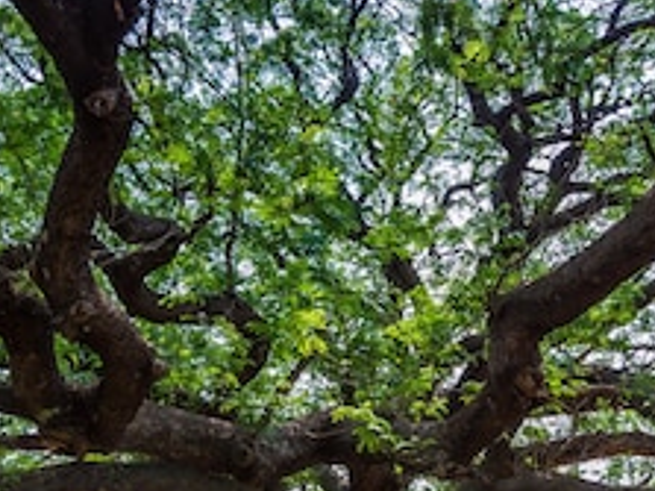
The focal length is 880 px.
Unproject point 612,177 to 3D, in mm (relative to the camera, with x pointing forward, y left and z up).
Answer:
(6801, -2119, 478)

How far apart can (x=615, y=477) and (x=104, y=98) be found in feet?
25.1

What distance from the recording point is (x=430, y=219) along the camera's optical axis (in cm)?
686

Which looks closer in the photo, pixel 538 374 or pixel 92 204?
pixel 92 204

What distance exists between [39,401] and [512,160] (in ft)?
14.4

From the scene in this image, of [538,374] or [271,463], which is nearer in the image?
[538,374]

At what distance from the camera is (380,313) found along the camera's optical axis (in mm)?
6696

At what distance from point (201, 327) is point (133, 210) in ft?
5.64

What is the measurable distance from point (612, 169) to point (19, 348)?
4.47m

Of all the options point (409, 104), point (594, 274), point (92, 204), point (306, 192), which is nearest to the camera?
point (92, 204)

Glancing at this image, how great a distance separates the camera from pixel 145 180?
6.84 meters

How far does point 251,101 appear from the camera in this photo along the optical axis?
589 cm

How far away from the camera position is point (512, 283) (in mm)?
6085

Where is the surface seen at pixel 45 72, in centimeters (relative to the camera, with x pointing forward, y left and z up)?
(580, 185, 111)

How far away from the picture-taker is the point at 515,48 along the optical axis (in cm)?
597

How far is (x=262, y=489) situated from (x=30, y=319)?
3.71 metres

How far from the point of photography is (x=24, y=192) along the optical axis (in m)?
5.80

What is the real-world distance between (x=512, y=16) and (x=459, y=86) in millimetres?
1727

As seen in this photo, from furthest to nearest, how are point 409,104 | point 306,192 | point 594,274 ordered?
point 409,104 → point 306,192 → point 594,274

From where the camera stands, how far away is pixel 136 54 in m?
6.37

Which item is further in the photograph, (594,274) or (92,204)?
(594,274)

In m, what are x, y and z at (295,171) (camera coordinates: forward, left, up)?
(5.99, 0.23, 0.47)

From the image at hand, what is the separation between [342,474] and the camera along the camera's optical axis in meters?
10.4
